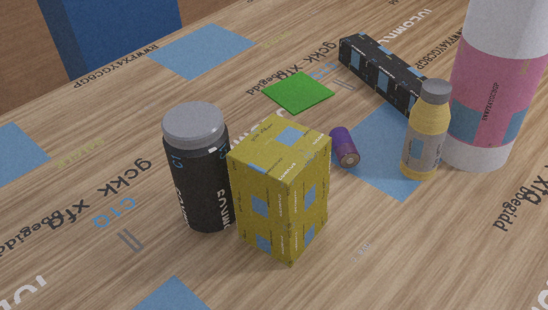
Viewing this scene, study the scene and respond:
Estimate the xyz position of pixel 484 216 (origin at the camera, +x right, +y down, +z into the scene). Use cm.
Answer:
(22.8, 6.6, 49.9)

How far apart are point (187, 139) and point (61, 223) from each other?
21.8 cm

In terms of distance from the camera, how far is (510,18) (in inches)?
16.46

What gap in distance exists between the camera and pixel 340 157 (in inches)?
21.58

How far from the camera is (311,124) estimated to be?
625 millimetres

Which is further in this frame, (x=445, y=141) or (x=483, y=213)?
(x=445, y=141)

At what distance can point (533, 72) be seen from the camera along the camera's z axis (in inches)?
17.85

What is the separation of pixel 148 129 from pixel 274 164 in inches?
11.72

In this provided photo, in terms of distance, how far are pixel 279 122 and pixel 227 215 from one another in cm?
11.9

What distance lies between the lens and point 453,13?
0.837 meters

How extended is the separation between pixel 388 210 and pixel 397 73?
21.9 cm

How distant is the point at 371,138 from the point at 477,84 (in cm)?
15.8

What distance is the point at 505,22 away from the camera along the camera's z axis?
42.3 cm

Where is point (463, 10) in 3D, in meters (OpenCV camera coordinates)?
(0.348, -0.265, 0.844)

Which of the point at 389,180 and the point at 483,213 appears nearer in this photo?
the point at 483,213

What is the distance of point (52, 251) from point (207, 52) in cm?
41.6

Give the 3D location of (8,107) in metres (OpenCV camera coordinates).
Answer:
(-0.967, -0.173, 1.672)

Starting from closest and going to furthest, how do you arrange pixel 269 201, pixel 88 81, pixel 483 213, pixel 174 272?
pixel 269 201
pixel 174 272
pixel 483 213
pixel 88 81

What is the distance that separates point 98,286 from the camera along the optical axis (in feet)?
1.501

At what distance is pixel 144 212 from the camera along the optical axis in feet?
1.724

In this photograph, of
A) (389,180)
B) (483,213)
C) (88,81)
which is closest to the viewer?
(483,213)

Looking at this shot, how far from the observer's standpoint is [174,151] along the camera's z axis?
0.420m
